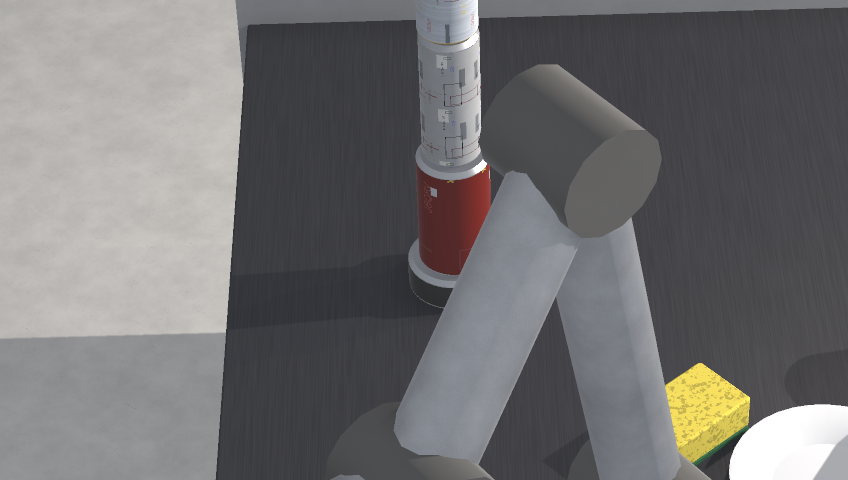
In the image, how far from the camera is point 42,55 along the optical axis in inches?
154.87

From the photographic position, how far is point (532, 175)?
175.5 centimetres

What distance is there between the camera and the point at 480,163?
2.318 meters

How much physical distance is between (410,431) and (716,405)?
548 millimetres

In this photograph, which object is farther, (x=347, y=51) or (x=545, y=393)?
(x=347, y=51)

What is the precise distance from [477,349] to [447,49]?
52.4cm

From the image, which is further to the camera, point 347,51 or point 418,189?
point 347,51

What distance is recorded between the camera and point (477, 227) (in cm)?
235.5

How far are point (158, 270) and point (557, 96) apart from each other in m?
1.862

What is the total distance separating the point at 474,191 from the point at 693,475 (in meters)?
0.399

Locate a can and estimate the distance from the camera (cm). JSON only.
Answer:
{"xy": [450, 101], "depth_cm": 226.0}

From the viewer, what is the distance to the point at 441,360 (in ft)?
5.790

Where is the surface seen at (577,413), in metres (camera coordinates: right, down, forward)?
(0.134, 0.152, 2.302)

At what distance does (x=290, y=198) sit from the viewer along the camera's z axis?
2.532m

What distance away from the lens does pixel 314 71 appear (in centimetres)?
268.1

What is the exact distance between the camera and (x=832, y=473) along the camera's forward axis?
7.328 ft

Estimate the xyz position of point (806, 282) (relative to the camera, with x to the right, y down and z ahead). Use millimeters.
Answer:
(352, 39, 2421)

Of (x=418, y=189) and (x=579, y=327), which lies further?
(x=418, y=189)
